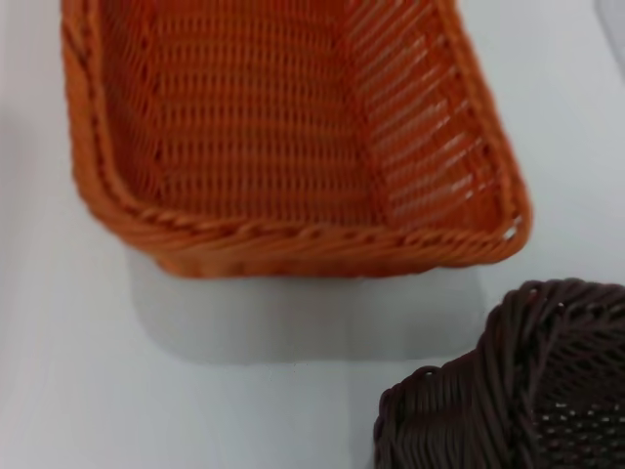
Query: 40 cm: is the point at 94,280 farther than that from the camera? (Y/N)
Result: N.
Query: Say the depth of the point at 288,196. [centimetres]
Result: 32.9 cm.
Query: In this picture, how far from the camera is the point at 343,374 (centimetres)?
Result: 30.0 cm.
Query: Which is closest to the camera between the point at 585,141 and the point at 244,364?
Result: The point at 244,364.
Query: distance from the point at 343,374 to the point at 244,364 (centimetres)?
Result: 5.1 cm.
